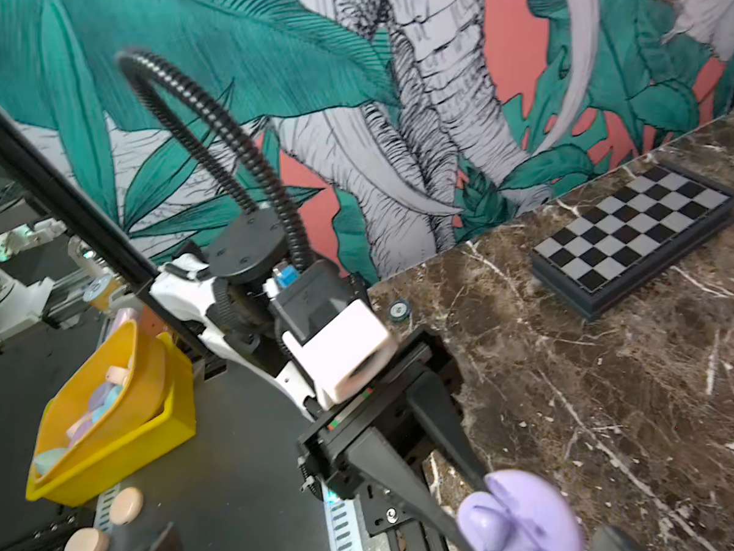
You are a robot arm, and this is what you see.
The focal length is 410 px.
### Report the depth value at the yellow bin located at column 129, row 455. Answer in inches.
24.2 inches

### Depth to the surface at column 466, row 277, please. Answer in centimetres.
66.0 centimetres

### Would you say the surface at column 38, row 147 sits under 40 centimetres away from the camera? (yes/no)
No

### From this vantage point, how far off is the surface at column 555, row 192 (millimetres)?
756 millimetres

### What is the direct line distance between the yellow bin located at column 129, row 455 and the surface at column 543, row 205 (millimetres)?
758 millimetres

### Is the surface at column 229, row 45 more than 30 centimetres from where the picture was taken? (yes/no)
Yes

